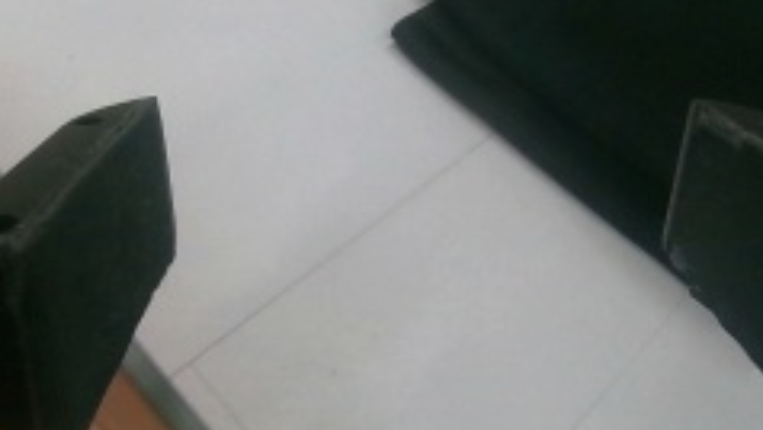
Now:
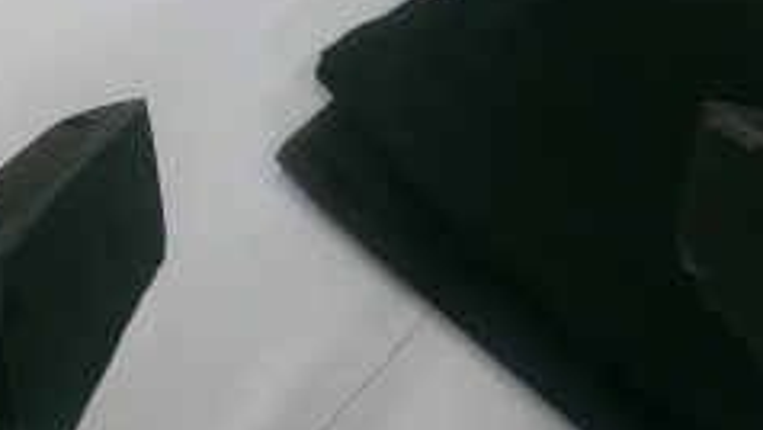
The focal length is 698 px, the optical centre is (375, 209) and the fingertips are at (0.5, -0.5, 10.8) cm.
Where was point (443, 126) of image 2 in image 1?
[511, 16]
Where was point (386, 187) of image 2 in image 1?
[468, 51]
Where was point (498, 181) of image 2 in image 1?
[548, 51]
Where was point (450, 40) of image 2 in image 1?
out of view
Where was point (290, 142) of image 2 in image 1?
[400, 24]
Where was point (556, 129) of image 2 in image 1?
[589, 27]
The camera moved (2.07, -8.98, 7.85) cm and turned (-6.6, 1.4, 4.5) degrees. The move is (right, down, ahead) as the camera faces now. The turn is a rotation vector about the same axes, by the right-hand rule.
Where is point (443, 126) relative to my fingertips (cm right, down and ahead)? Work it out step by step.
Match in image 1: (511, 16)
Lens distortion: small
Without the rotation = (511, 16) rotated by (6.6, -1.4, -4.5) degrees = (479, -83)
Parallax in y = -83 - 126 = -209 px
Pixels from centre = -83 - 209 = -292 px
Depth = (focal length × move down - pixels from centre × move ahead) / parallax = (698 × (-8.98) - (-292) × 7.85) / (-209) = (-6268.04 - (-2292.2)) / (-209) = -3975.84 / (-209) = 19.0 cm
Right of the camera = (x - centre x) × depth / focal length = (443 - 375) × 19.0 / 698 = 1.9 cm
Down from the camera = (y - centre y) × depth / focal length = (126 - 209) × 19.0 / 698 = -2.3 cm
Offset = (right, down, depth) - fingertips = (1.9, -2.3, 19.0) - (0.5, -0.5, 10.8) = (1.4, -1.8, 8.2) cm
Would the fingertips close on that exact spot? no
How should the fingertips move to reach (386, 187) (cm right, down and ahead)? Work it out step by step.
Match in image 1: (468, 51)
Lens distortion: small
Without the rotation = (468, 51) rotated by (6.6, -1.4, -4.5) degrees = (437, -42)
Parallax in y = -42 - 187 = -229 px
Pixels from centre = -42 - 209 = -251 px
Depth = (focal length × move down - pixels from centre × move ahead) / parallax = (698 × (-8.98) - (-251) × 7.85) / (-229) = (-6268.04 - (-1970.35)) / (-229) = -4297.69 / (-229) = 18.8 cm
Right of the camera = (x - centre x) × depth / focal length = (386 - 375) × 18.8 / 698 = 0.3 cm
Down from the camera = (y - centre y) × depth / focal length = (187 - 209) × 18.8 / 698 = -0.6 cm
Offset = (right, down, depth) - fingertips = (0.3, -0.6, 18.8) - (0.5, -0.5, 10.8) = (-0.2, -0.1, 8.0) cm
Would the fingertips close on that exact spot? no
